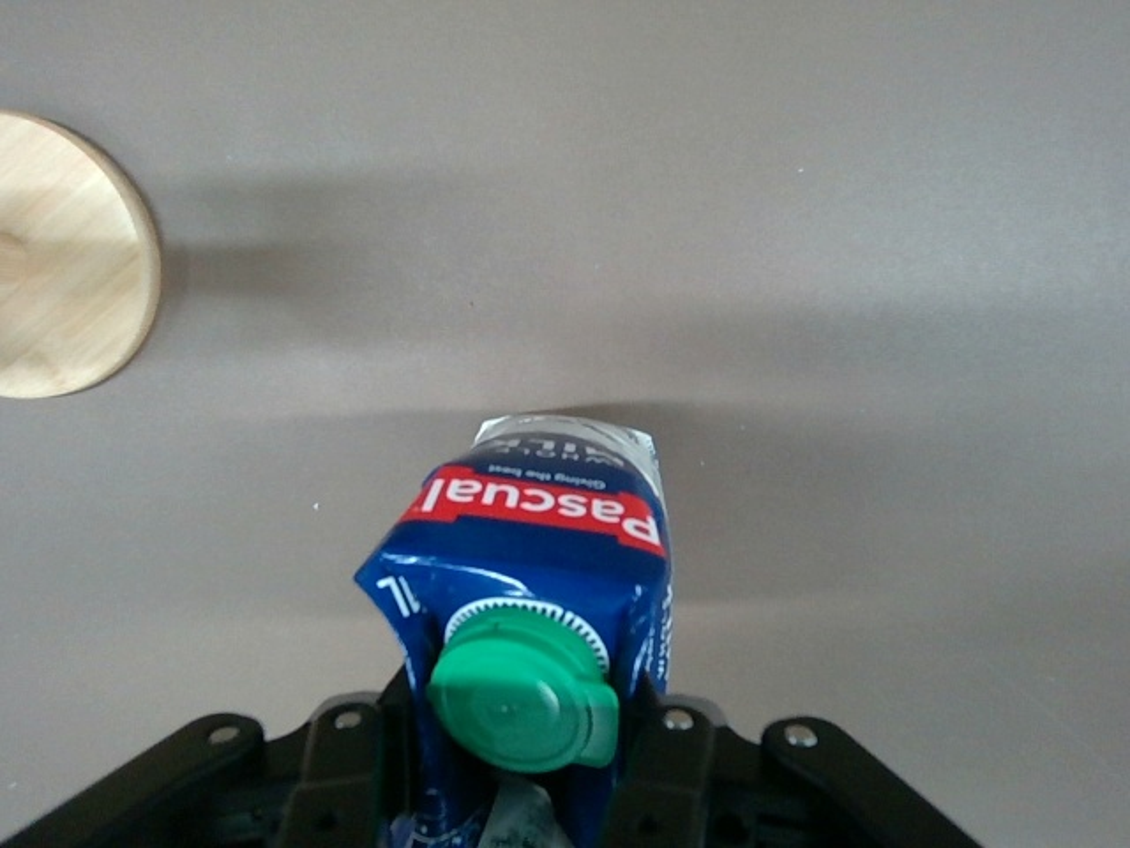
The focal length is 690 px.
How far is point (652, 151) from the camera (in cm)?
30.7
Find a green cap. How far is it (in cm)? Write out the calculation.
Pixel: (523, 695)
Endpoints: (431, 675), (619, 700)
Size in pixels = √((619 − 431)² + (700 − 675)²) = 190 px
Physical size ≈ 3.3 cm
Distance = focal length × physical size / size in pixels = 690 × 3.3 / 190 = 12.0 cm
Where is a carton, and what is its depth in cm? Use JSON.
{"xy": [530, 567], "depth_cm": 12.2}
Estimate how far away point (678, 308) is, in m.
0.32
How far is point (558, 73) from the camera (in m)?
0.30
